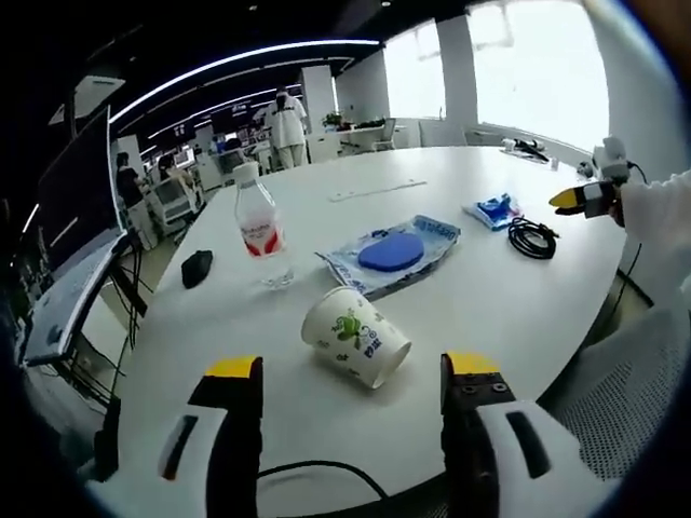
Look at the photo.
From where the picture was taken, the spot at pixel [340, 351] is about 17.6 centimeters away.
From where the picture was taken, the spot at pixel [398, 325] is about 24.3 centimeters away.
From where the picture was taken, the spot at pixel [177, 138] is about 222.3 centimeters away.
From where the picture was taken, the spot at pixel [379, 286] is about 28.6 centimeters away.
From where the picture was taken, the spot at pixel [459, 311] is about 24.4 centimeters away.
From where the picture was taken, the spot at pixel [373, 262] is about 32.2 centimeters away.
